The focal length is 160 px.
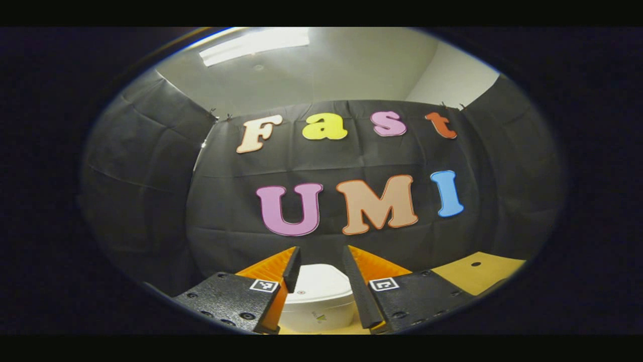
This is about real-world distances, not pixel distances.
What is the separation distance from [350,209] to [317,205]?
0.137 m

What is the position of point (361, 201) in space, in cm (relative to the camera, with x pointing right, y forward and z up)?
(16.6, 64.0, -8.8)

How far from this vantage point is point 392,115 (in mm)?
775

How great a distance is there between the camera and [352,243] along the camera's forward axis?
0.602 m

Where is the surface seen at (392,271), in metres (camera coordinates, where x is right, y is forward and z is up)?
(0.050, 0.087, -0.071)

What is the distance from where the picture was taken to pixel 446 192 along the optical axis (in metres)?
0.570

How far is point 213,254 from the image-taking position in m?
0.570

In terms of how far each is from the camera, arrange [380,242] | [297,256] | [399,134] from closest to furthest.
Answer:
1. [297,256]
2. [380,242]
3. [399,134]

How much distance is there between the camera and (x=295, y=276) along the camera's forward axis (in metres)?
0.106

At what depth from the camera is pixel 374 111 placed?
2.635 ft

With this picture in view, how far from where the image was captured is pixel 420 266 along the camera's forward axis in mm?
545

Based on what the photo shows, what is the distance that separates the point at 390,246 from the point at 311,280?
42.7 centimetres

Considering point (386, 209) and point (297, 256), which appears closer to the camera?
point (297, 256)

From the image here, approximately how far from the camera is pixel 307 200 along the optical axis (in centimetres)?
66.1

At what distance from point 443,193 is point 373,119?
0.572 meters

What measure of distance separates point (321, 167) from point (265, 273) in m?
0.633

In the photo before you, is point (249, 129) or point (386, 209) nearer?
point (386, 209)
